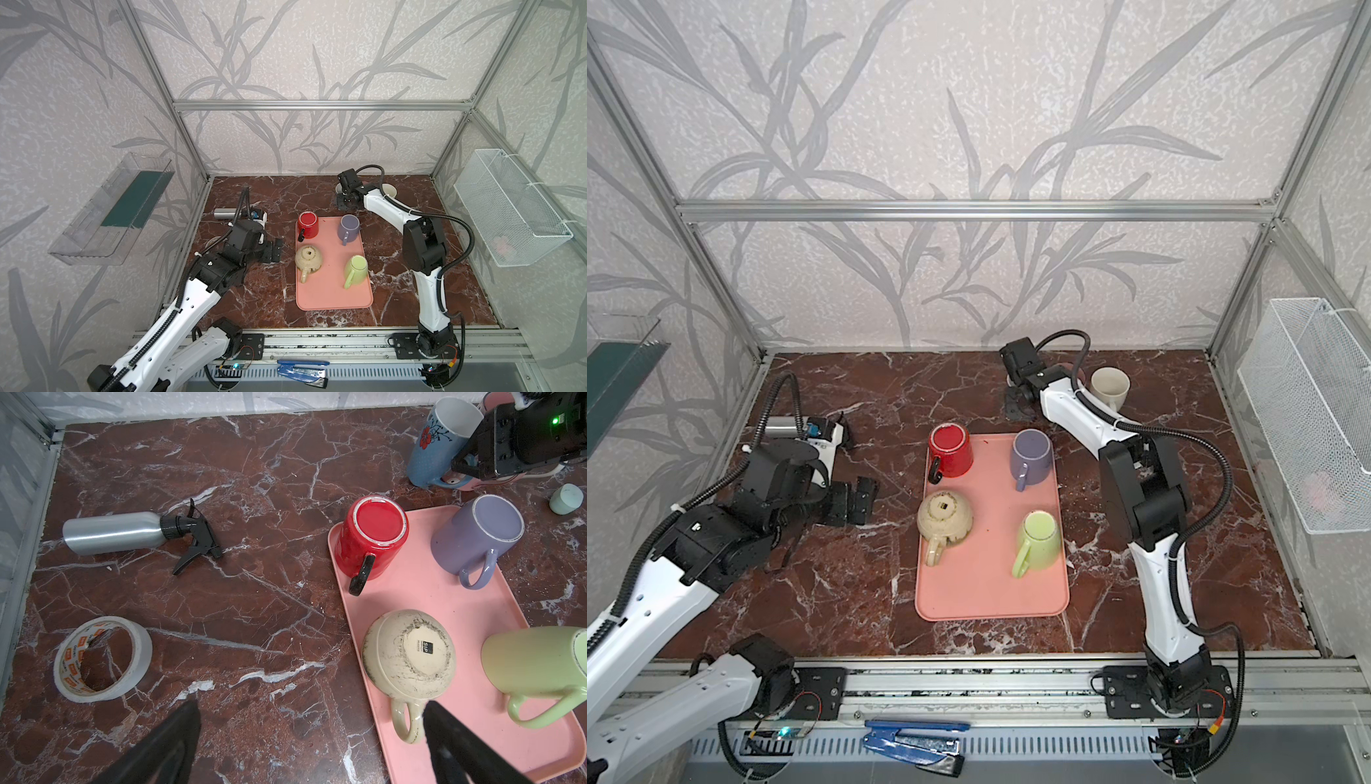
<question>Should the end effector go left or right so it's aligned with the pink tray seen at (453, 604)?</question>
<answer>right</answer>
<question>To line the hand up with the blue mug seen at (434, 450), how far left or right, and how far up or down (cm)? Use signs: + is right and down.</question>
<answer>(19.1, -11.3)</answer>
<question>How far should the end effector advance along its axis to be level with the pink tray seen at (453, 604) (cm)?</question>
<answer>23.7</answer>
